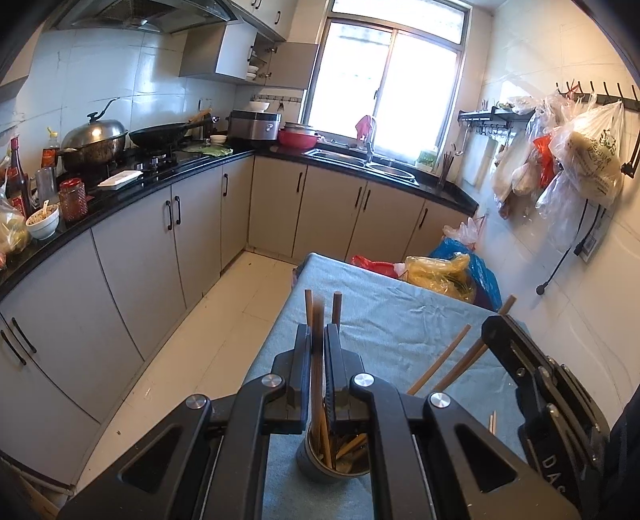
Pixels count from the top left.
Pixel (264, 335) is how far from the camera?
1234 mm
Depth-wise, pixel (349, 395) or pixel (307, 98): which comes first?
pixel (349, 395)
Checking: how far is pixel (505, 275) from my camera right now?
867 mm
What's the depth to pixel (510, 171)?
801 mm
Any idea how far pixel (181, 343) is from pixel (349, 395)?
1260 mm
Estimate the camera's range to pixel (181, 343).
1063 mm
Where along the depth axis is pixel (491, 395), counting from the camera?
348 mm
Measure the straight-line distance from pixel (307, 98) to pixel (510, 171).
1615 mm
